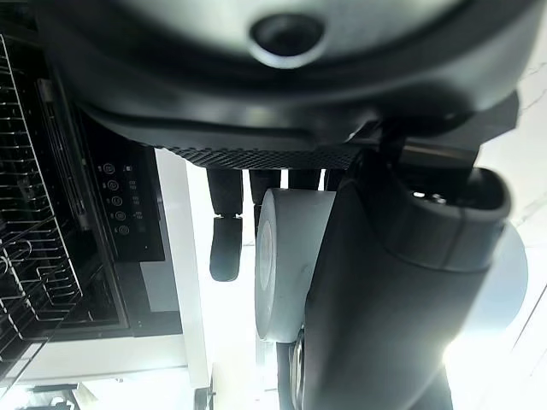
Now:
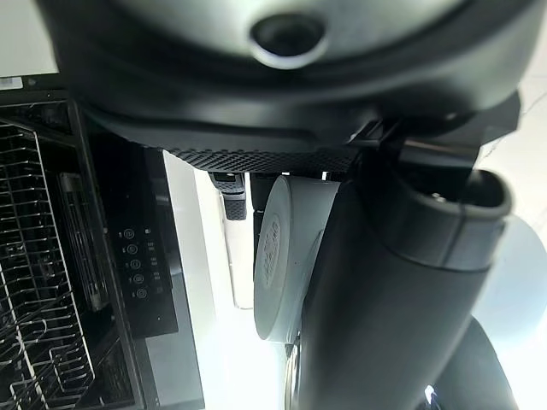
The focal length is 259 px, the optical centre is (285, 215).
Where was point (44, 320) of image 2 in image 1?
[28, 241]
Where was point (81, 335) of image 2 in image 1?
[67, 257]
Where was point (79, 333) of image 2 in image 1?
[64, 256]
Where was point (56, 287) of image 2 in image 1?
[38, 211]
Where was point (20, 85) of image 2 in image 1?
out of view
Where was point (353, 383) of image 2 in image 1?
on the gripper
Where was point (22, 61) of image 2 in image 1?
out of view
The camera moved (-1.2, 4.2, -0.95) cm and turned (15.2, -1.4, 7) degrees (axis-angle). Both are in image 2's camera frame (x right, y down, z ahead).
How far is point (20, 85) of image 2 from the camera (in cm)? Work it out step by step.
In image 1: out of view, so can't triangulate
Depth by eye ≈ 36.9 cm
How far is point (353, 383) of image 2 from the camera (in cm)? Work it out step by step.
In image 1: it moves with the camera, so can't triangulate
Depth by eye ≈ 7.3 cm
